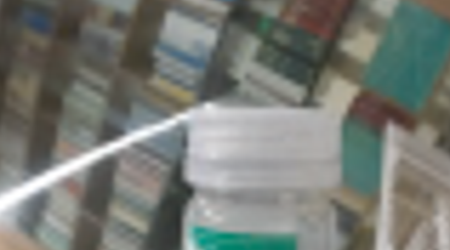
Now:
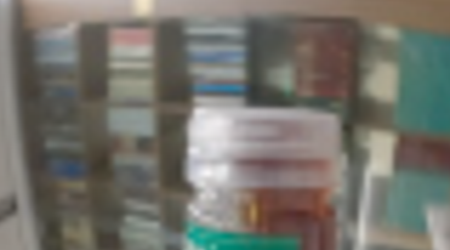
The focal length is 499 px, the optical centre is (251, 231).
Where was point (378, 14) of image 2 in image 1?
out of view
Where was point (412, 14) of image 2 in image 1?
out of view
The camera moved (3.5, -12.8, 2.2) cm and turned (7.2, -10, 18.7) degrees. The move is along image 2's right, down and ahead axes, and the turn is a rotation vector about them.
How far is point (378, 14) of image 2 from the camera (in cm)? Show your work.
In image 1: out of view, so can't triangulate
Depth ≈ 183.7 cm
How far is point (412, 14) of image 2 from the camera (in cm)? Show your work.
In image 1: out of view, so can't triangulate
Depth ≈ 178.0 cm
